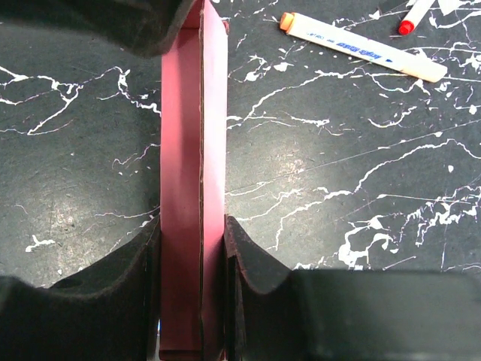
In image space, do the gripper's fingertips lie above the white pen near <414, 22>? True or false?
False.
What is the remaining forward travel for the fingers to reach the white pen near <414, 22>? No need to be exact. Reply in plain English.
The approach-axis offset between the TCP and the white pen near <414, 22> is 15 centimeters.
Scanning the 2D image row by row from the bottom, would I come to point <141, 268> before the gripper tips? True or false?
True.
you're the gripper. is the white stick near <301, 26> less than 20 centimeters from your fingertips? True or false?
true
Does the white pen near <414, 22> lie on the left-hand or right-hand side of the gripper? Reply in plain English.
To bring the tool in line with the white pen near <414, 22>, nudge it right.
